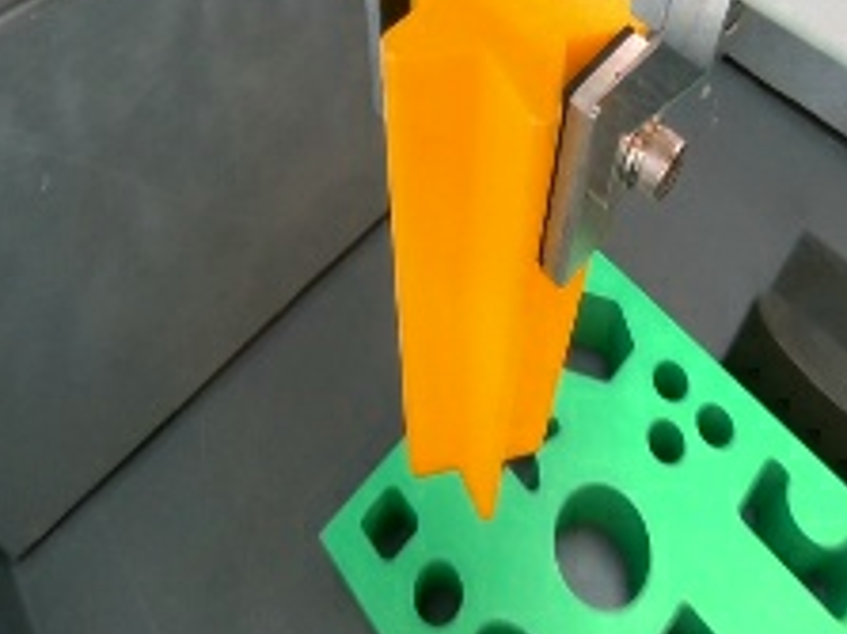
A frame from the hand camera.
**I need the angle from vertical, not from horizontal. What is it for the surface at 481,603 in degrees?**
~89°

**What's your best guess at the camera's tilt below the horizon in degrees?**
~58°

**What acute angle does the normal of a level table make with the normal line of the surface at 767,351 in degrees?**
~89°

